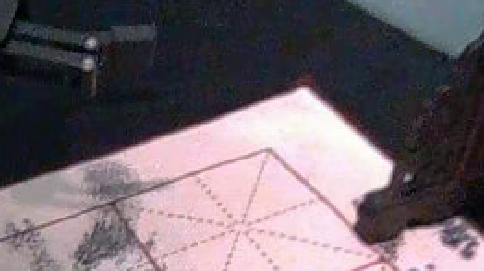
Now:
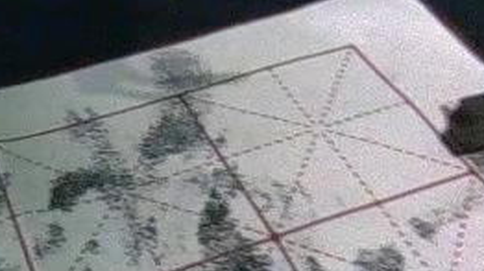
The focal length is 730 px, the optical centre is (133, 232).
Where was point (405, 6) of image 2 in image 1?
[315, 111]
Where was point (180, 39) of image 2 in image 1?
[110, 151]
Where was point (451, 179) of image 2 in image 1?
[364, 268]
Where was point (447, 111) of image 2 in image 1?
[357, 204]
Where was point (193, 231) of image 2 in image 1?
out of view
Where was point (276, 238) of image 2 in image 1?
out of view
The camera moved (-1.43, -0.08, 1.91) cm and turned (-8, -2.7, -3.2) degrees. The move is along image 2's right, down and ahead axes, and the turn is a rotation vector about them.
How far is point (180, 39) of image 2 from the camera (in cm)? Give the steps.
Same point in image 1: (110, 151)
Lens distortion: small
With the camera's turn undone = (110, 151) rotated by (8, 2.7, 3.2) degrees = (152, 45)
Disparity in x = 152 − 180 = -28 px
Pixels from centre = 152 − 133 = 19 px
Depth = (focal length × move right − pixels from centre × move ahead) ÷ disparity = (730 × (-1.43) − 19 × 1.91) ÷ (-28) = (-1043.9 − 36.29) ÷ (-28) = -1080.19 ÷ (-28) = 38.6 cm
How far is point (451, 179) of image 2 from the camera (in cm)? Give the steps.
Same point in image 1: (364, 268)
Lens distortion: small
With the camera's turn undone = (364, 268) rotated by (8, 2.7, 3.2) degrees = (403, 180)
Disparity in x = 403 − 451 = -48 px
Pixels from centre = 403 − 133 = 270 px
Depth = (focal length × move right − pixels from centre × move ahead) ÷ disparity = (730 × (-1.43) − 270 × 1.91) ÷ (-48) = (-1043.9 − 515.7) ÷ (-48) = -1559.6 ÷ (-48) = 32.5 cm
